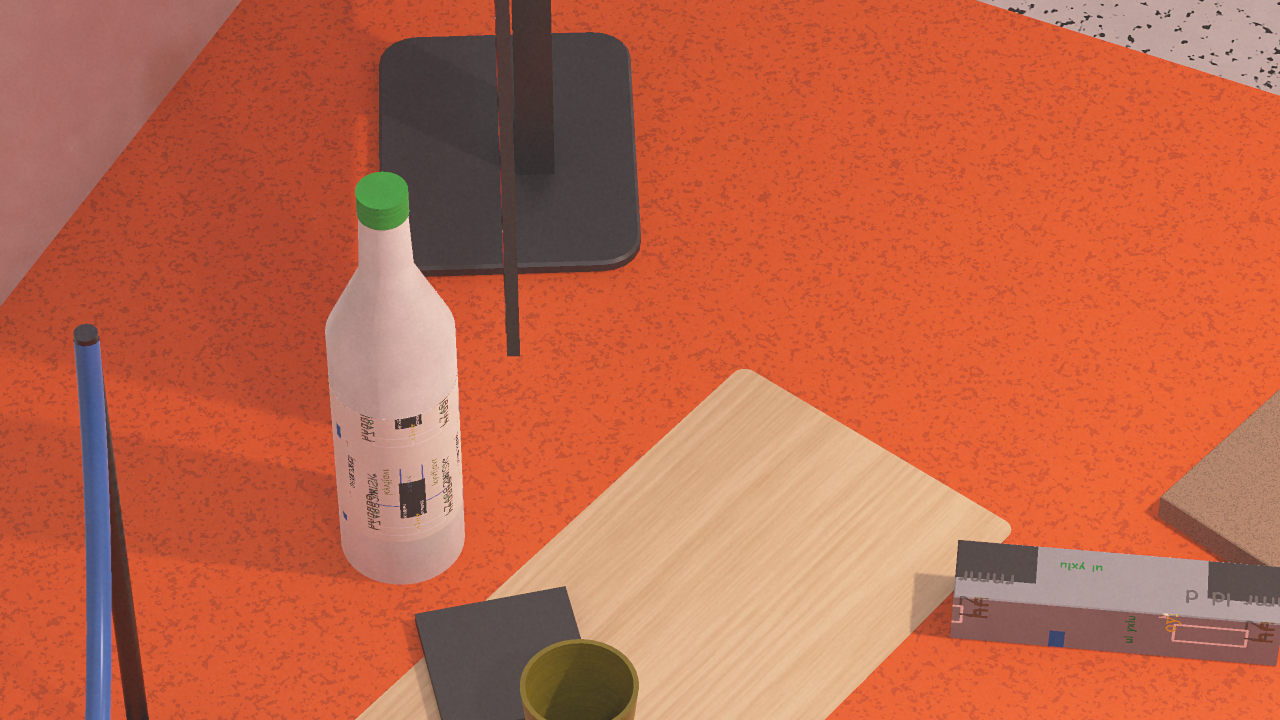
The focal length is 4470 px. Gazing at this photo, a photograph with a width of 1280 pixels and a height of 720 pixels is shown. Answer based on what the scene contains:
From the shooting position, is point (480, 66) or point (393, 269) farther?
point (480, 66)

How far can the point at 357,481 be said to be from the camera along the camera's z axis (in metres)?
2.659

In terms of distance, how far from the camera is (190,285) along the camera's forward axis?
9.477 ft

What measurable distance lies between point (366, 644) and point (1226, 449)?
1.789 ft

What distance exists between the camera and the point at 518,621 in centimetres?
268.7

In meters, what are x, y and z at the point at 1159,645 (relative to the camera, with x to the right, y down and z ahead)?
(0.310, 0.171, 2.670)

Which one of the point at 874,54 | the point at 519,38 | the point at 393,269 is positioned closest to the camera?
the point at 393,269

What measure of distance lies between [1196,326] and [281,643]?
0.628m

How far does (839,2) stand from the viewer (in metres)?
3.070

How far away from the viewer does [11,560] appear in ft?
8.959

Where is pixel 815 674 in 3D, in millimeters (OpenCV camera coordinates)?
(105, 188, 2669)

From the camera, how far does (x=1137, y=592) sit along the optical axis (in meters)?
2.660

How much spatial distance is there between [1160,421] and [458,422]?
460 mm

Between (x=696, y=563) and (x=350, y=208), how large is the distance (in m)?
0.379

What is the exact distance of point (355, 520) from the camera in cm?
268.9

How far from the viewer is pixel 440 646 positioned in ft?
8.773

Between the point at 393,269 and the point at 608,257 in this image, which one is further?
the point at 608,257
